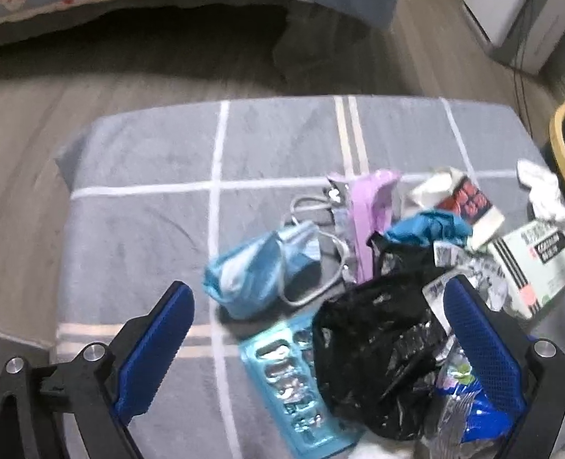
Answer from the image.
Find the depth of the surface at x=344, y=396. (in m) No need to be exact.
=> Roughly 0.15 m from the viewpoint.
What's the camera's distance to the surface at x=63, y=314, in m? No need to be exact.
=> Its depth is about 0.21 m.
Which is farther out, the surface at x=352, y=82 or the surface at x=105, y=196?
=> The farther one is the surface at x=352, y=82.
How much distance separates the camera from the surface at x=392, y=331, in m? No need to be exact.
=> Roughly 0.16 m.
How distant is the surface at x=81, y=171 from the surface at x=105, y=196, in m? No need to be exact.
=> About 0.05 m, straight-line.
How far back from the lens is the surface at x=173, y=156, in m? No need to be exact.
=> Close to 0.28 m.
